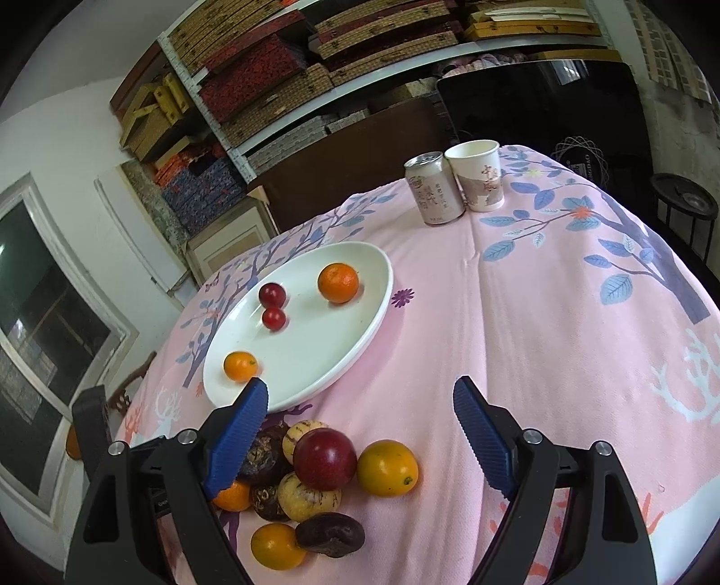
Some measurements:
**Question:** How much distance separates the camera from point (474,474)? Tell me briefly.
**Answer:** In camera coordinates, point (474,474) has a depth of 133 millimetres.

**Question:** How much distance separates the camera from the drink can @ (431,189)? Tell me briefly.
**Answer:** In camera coordinates, the drink can @ (431,189) has a depth of 322 millimetres.

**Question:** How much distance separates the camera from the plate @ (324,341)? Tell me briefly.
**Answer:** In camera coordinates, the plate @ (324,341) has a depth of 280 millimetres.

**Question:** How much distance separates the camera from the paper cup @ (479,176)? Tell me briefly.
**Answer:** In camera coordinates, the paper cup @ (479,176) has a depth of 288 millimetres.

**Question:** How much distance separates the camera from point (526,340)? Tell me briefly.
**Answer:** In camera coordinates, point (526,340) has a depth of 176 millimetres.

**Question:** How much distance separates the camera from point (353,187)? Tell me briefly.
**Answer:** In camera coordinates, point (353,187) has a depth of 1081 millimetres.

